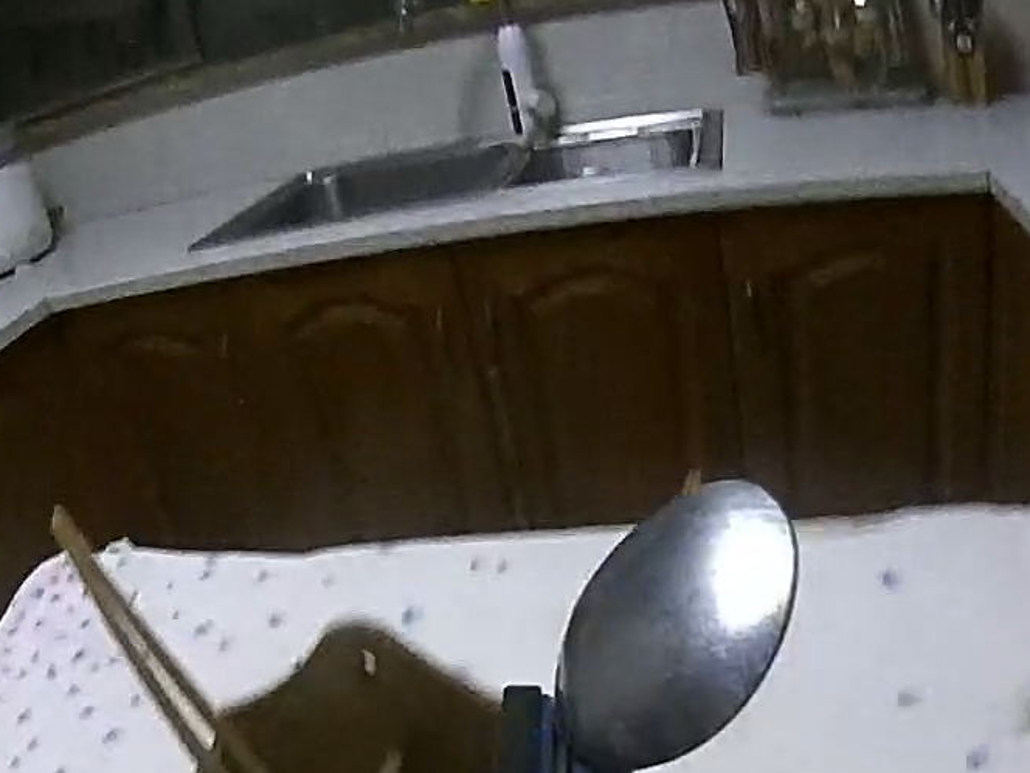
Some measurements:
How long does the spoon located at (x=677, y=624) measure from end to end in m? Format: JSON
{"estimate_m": 0.035}
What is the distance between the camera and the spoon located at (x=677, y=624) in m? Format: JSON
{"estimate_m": 0.099}
